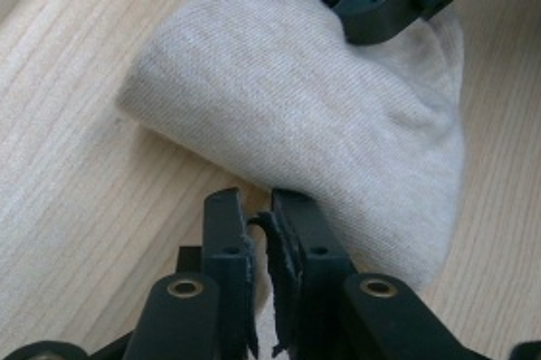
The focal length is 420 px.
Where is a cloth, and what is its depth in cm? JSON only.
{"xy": [322, 116], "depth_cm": 10.0}
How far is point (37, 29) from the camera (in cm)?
11.8
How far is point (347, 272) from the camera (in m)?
0.077
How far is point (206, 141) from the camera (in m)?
0.104
